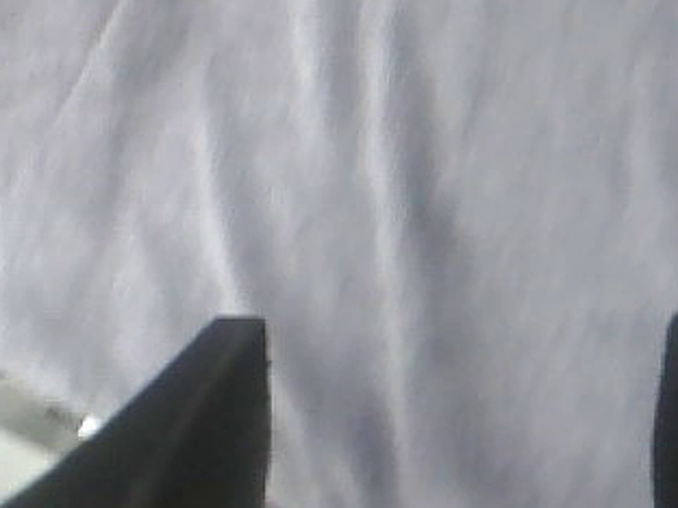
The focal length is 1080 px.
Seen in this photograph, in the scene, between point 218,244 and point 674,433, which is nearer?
point 674,433

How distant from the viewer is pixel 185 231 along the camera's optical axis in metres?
0.40

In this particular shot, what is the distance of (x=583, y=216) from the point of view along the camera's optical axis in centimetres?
33.6

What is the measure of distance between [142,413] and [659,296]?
25.8 centimetres

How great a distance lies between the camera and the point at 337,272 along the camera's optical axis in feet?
1.24

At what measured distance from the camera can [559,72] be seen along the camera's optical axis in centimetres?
33.1

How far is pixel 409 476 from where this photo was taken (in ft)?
1.23

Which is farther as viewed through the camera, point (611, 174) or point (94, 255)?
point (94, 255)

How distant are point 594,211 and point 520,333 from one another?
47 millimetres

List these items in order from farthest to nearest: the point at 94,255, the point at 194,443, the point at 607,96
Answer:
the point at 94,255 > the point at 607,96 > the point at 194,443

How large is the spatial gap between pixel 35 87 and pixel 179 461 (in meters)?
0.36

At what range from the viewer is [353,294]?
37.5cm

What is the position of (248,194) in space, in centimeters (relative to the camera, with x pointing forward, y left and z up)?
(38.8, 3.2, 2.1)

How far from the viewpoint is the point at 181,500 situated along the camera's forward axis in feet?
0.30

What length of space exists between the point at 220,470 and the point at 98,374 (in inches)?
13.16

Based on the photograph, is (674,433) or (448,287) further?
(448,287)

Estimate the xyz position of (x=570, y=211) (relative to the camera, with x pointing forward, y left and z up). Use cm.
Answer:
(33.7, -7.2, 1.3)

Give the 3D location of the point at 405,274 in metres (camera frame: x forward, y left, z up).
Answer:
(0.365, -0.022, -0.007)

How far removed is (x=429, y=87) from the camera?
352mm

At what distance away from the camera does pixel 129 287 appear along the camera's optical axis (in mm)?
416

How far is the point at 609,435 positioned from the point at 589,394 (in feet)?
0.04

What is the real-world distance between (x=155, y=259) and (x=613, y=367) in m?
0.17

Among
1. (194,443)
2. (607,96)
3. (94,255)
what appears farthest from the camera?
(94,255)
